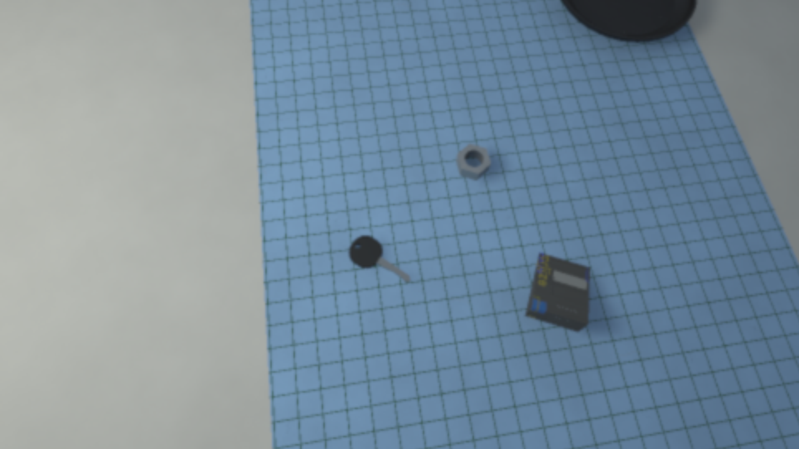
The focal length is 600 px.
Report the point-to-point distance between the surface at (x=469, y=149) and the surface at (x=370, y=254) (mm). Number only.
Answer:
123
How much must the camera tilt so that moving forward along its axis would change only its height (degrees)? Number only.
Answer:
22
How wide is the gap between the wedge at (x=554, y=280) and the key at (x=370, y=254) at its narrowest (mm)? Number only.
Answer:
92
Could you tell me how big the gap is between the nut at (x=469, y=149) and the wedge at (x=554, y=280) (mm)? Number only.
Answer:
80
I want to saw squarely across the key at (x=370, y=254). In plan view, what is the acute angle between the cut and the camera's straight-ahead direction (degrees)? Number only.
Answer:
34
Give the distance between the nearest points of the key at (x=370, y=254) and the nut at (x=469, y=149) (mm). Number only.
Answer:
92
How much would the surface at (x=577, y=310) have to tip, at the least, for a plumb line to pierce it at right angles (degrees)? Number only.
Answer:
25
